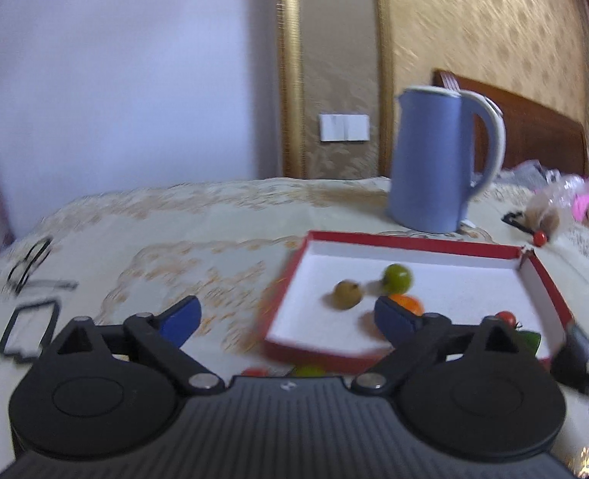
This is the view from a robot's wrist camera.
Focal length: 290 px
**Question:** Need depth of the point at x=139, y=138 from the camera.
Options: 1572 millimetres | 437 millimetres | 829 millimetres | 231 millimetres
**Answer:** 829 millimetres

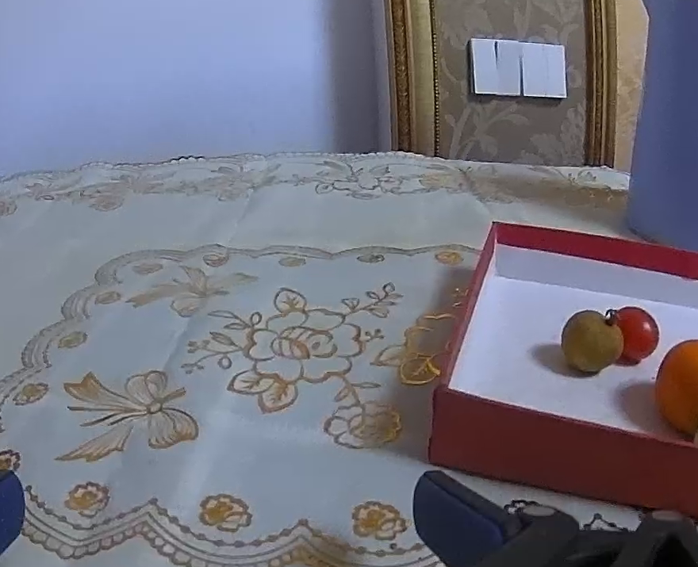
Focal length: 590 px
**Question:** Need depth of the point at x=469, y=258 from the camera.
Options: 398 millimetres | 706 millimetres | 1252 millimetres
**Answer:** 398 millimetres

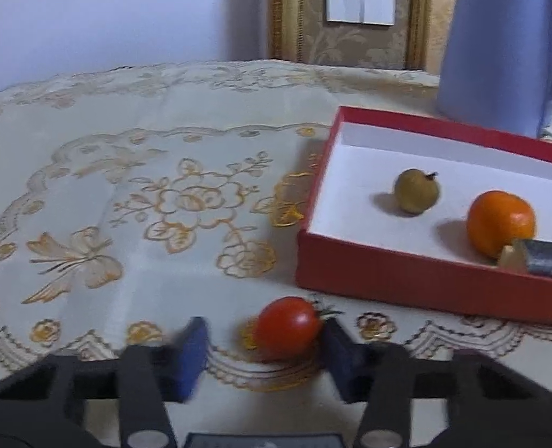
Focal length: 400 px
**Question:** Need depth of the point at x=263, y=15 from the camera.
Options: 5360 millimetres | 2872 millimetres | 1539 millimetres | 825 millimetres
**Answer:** 825 millimetres

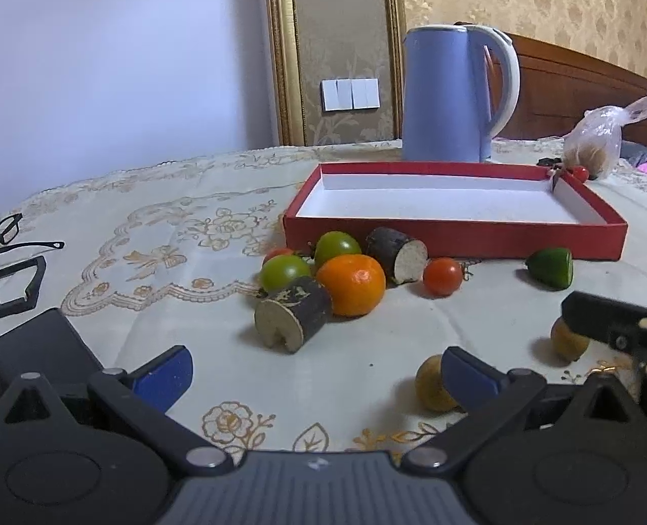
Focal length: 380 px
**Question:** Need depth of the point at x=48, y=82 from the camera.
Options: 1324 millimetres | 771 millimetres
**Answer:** 771 millimetres

